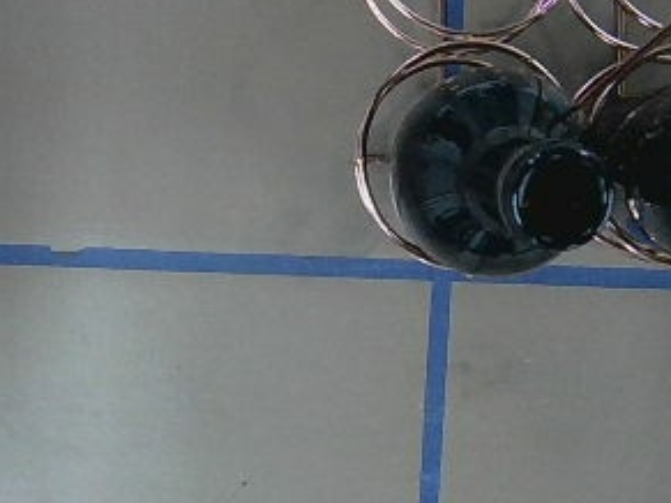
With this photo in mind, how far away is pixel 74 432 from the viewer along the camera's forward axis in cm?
52.6

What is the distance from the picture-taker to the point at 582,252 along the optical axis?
20.38 inches

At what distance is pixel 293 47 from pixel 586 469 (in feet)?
0.828

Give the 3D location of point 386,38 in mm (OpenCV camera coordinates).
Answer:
(24, -102, 512)

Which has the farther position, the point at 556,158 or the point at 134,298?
the point at 134,298

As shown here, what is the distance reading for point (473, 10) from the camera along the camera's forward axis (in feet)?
1.676

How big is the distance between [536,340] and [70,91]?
0.255 m

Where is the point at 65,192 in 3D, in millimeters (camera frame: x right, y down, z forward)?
(-129, -28, 518)

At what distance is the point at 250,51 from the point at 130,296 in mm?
131

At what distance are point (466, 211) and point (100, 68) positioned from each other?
0.794ft

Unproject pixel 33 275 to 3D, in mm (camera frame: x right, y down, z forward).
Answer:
(-146, 12, 521)

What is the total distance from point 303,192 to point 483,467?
163mm

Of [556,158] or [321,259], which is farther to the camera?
[321,259]

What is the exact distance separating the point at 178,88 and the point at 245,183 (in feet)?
0.179

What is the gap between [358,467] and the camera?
52.6 centimetres

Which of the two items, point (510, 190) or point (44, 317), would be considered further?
point (44, 317)

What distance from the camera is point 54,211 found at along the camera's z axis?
51.8cm

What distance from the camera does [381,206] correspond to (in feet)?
1.692

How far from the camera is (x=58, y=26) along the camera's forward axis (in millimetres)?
512

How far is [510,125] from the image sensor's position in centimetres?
34.1

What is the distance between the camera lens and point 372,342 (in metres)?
0.522
